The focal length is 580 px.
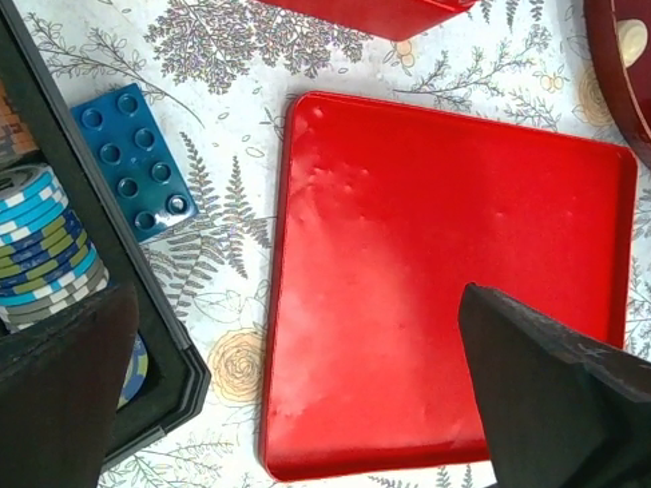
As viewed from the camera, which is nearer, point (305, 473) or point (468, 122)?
point (305, 473)

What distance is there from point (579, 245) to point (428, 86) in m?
0.151

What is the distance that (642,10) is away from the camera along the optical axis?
39.0cm

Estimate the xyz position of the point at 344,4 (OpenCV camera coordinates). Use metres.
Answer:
(0.009, -0.116, 0.276)

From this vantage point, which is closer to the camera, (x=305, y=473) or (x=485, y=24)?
(x=305, y=473)

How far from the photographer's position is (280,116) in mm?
292

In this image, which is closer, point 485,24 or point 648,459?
point 648,459

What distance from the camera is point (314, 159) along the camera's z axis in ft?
0.985

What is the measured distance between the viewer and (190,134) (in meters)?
0.274

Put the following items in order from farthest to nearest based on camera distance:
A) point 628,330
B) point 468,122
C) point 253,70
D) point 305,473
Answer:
point 628,330 → point 468,122 → point 305,473 → point 253,70

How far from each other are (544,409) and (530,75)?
0.302 metres

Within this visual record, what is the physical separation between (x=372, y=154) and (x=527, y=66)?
0.409 feet

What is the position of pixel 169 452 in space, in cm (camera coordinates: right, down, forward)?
(-7.7, 10.2, 28.0)

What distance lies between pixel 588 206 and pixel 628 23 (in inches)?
4.76

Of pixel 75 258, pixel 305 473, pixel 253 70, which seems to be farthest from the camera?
pixel 305 473

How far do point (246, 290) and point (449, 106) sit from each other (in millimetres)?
159

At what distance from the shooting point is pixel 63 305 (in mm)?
194

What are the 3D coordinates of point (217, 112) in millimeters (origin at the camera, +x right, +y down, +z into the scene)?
(-53, -64, 279)

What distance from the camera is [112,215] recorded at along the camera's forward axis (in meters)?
0.213

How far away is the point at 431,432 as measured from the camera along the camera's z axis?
34.4cm

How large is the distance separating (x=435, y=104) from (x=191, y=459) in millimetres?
232

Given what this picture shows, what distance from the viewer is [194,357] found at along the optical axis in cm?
22.9

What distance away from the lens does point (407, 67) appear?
0.321m
